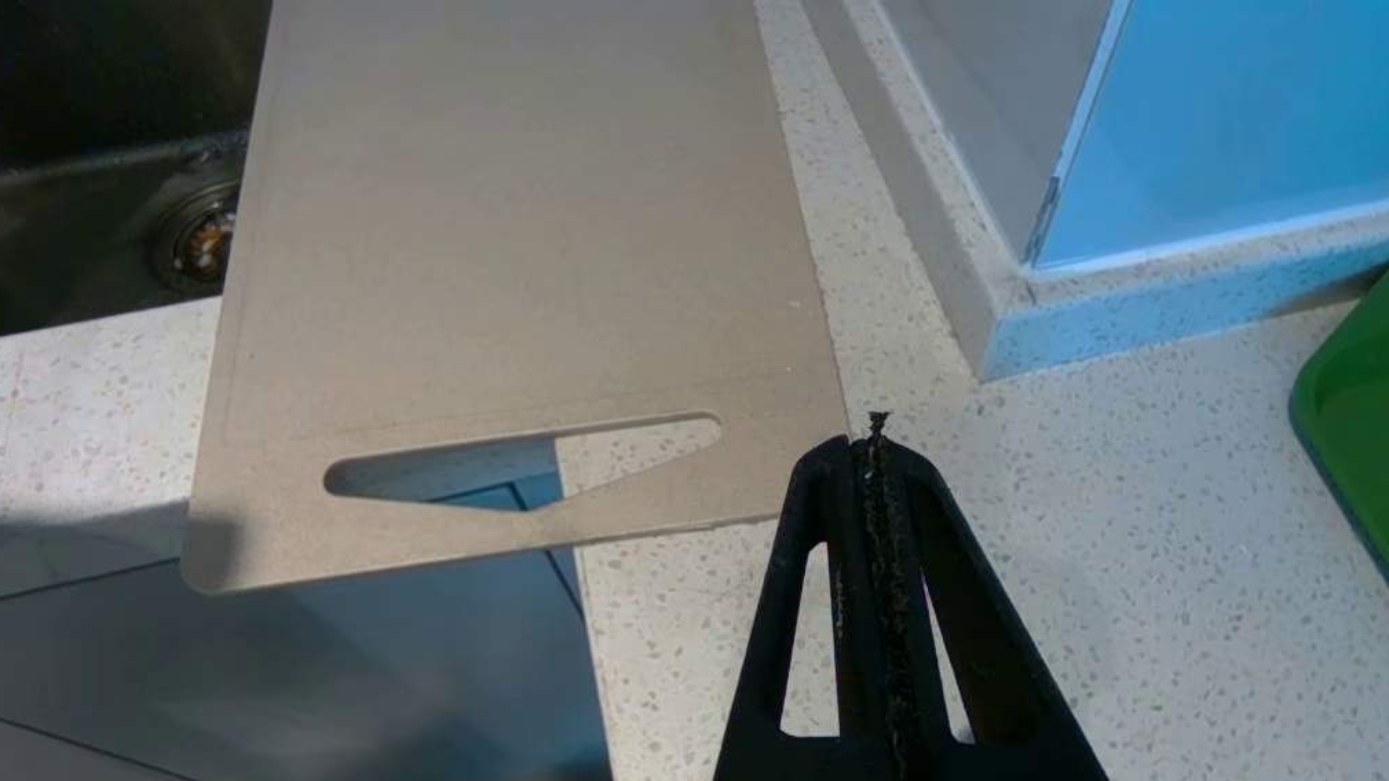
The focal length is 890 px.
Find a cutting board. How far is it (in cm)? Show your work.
Pixel: (521, 256)
Edge pixels: (225, 296), (818, 296)
Apparent span = 818 − 225 = 593 px
Real span ≈ 24.8 cm
Depth = focal length × real span ÷ apparent span = 890 × 24.8 ÷ 593 = 37.2 cm
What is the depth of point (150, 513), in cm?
33.2
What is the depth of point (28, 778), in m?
0.545
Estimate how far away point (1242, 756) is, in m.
0.278
